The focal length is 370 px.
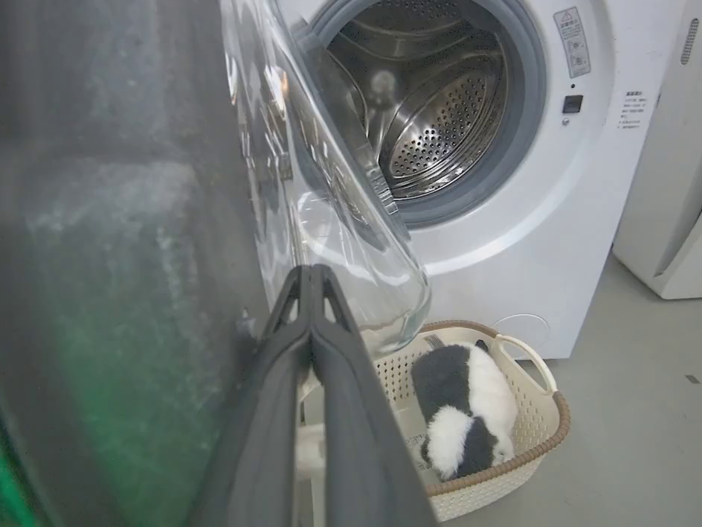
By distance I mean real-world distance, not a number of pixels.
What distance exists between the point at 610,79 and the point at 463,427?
0.47 meters

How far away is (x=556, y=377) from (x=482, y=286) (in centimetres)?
26.1

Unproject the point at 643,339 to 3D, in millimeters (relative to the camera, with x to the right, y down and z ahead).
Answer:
(588, 154, 769)

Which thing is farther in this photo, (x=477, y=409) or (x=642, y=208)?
(x=642, y=208)

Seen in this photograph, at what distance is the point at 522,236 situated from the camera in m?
0.56

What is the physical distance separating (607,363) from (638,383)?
0.185ft

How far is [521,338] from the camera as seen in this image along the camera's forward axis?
671 millimetres

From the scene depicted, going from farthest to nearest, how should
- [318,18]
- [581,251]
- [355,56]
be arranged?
[355,56] > [581,251] > [318,18]

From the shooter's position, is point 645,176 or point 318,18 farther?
point 645,176

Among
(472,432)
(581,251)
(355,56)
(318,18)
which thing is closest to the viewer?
(318,18)

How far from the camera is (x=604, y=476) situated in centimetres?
54.9

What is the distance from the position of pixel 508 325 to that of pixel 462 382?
0.565ft

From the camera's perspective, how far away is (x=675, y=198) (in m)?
0.78

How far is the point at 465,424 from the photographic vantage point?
50.0cm

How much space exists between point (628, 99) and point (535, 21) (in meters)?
0.15

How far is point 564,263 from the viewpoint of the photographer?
58.8 centimetres

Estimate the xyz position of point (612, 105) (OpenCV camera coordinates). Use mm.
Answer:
(322, -195, 461)

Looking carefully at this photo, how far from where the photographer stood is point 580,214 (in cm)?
54.2

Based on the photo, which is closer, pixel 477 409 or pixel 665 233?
pixel 477 409

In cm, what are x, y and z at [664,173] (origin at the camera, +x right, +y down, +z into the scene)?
(66.7, -19.1, 80.2)

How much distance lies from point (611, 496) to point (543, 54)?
59.8 cm

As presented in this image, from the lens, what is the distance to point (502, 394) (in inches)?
21.17

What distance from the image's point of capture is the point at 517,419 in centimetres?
55.1
